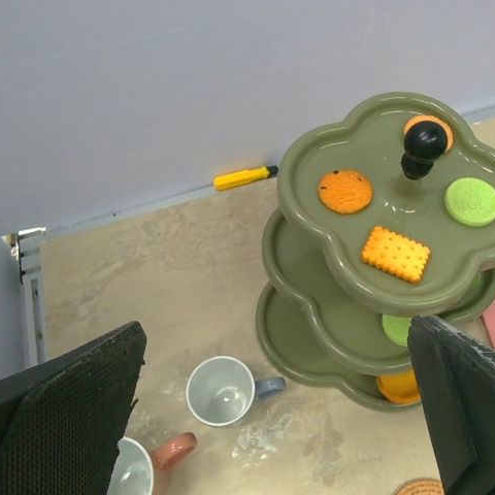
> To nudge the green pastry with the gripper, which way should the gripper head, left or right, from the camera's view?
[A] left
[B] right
[B]
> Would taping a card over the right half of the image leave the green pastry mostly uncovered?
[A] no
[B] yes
[A]
